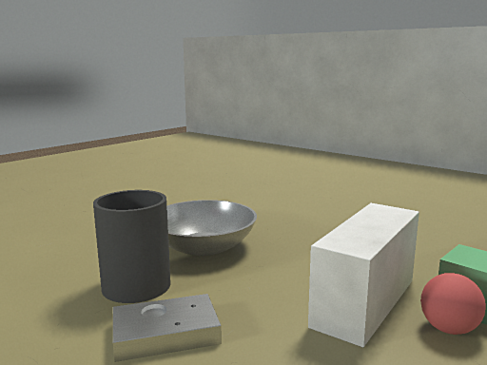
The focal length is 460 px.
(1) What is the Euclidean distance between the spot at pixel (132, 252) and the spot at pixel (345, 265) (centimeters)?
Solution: 19 cm.
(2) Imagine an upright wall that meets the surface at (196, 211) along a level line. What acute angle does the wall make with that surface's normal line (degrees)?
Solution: 59°.
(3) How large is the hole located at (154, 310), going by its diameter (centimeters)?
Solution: 2 cm.
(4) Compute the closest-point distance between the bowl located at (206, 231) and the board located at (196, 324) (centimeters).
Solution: 9 cm.
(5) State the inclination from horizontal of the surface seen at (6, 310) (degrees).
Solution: 0°.
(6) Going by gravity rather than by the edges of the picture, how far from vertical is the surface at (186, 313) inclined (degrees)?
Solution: 90°.
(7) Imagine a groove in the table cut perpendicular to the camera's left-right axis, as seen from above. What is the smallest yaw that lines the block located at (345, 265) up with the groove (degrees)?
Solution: 35°.
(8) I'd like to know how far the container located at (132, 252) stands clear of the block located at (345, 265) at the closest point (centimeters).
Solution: 14 cm.
